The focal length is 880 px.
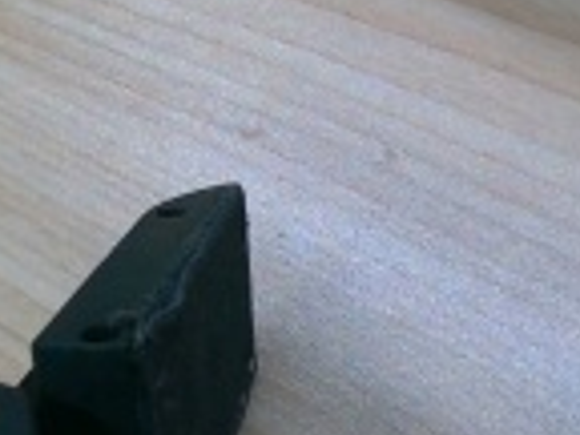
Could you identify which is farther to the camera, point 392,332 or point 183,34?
point 183,34

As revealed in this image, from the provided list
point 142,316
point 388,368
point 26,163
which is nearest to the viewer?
point 142,316

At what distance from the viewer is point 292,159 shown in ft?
0.40

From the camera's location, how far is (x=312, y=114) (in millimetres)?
125

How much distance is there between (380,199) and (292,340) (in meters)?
0.02

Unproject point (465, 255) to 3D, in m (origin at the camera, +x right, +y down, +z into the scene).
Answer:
(0.023, 0.005, 0.112)

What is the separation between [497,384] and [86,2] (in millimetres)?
85

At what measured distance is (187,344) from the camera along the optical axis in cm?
7.5

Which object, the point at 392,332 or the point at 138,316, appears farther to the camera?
the point at 392,332

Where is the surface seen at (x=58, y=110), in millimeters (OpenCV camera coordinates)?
(-32, -15, 130)

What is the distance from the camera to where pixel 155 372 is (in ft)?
0.22

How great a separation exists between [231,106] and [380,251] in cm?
3.2

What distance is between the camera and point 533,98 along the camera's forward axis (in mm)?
123

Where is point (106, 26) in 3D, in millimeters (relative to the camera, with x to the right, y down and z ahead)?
(-27, -29, 137)

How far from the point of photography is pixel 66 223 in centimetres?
12.1

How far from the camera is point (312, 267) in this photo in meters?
0.11

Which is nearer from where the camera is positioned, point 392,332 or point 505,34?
point 392,332

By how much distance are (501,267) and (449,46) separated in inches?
1.48

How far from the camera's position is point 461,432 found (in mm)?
100

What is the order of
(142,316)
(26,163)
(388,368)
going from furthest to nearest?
1. (26,163)
2. (388,368)
3. (142,316)

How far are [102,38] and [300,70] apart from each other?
0.100ft

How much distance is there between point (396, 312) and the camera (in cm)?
10.9
